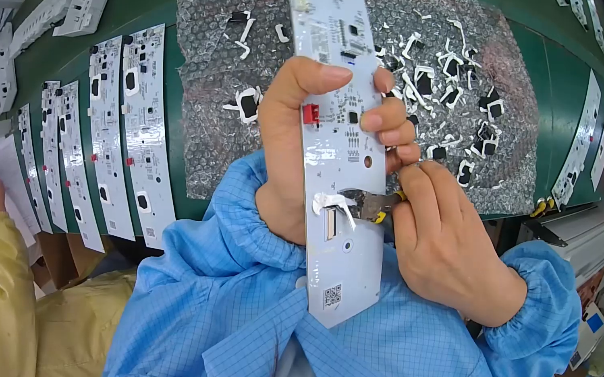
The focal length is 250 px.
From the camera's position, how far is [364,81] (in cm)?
16.0

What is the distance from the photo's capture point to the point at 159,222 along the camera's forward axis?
327 mm

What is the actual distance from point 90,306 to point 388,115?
784mm

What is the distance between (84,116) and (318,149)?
394mm

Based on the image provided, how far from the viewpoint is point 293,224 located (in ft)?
0.511

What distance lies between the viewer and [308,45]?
13.3 centimetres

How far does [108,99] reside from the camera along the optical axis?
264mm

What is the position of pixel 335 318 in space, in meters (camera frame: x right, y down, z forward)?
(0.027, 0.096, 0.165)

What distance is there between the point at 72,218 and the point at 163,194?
0.277 metres

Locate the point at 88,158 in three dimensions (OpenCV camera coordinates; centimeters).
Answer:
(-35.5, -5.6, 29.9)

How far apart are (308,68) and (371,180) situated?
0.090 meters

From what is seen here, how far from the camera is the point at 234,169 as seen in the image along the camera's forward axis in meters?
0.175

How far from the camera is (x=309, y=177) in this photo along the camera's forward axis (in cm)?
14.1

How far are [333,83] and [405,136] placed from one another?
3.00 inches

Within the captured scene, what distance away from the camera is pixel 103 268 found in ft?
2.336

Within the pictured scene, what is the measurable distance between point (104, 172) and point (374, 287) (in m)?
0.413

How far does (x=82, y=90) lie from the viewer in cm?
25.8

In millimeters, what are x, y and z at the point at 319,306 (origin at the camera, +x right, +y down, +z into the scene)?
(13, 80, 155)
